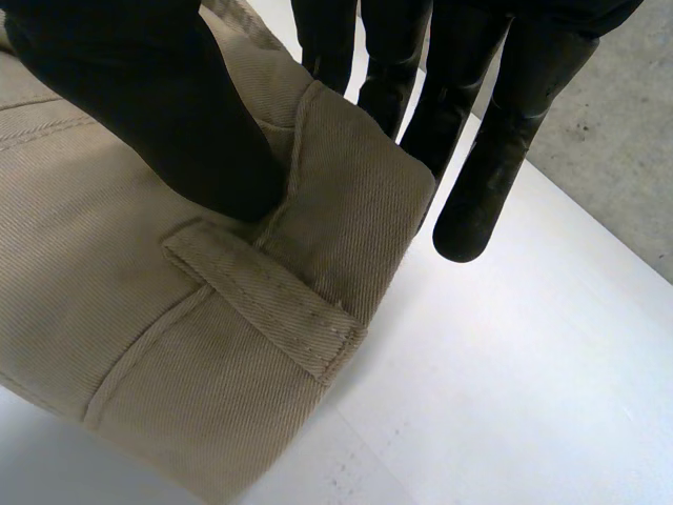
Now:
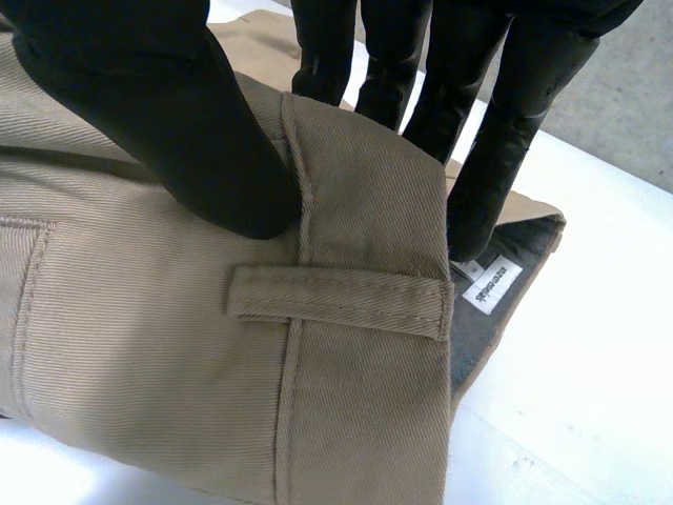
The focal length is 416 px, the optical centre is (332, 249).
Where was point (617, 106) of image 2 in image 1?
[635, 180]
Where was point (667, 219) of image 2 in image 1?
[655, 307]
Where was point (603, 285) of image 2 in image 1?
[576, 370]
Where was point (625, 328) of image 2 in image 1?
[587, 423]
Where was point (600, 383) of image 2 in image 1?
[548, 482]
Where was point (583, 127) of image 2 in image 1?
[596, 192]
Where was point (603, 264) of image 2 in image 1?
[581, 346]
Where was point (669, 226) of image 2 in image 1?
[655, 315]
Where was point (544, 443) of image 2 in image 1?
out of view
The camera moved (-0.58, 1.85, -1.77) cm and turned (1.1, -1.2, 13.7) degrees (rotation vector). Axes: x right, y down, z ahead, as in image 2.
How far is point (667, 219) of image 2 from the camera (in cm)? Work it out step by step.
Match in image 1: (655, 307)
Lens distortion: small
Corrected for the turn = (655, 307) rotated by (-1.1, 1.2, -13.7) degrees = (675, 235)
Shift in y = 235 - 219 = 16 px
Pixels from centre = 235 - 249 = -14 px
Depth = (focal length · move down - pixels from centre · move ahead) / shift = (416 · 1.85 - (-14) · (-1.77)) / 16 = (769.6 - 24.78) / 16 = 744.82 / 16 = 46.6 cm
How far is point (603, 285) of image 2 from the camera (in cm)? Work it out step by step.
Match in image 1: (576, 370)
Lens distortion: small
Corrected for the turn = (576, 370) rotated by (-1.1, 1.2, -13.7) degrees = (612, 317)
Shift in y = 317 - 285 = 32 px
Pixels from centre = 317 - 249 = 68 px
Depth = (focal length · move down - pixels from centre · move ahead) / shift = (416 · 1.85 - 68 · (-1.77)) / 32 = (769.6 - (-120.36)) / 32 = 889.96 / 32 = 27.8 cm
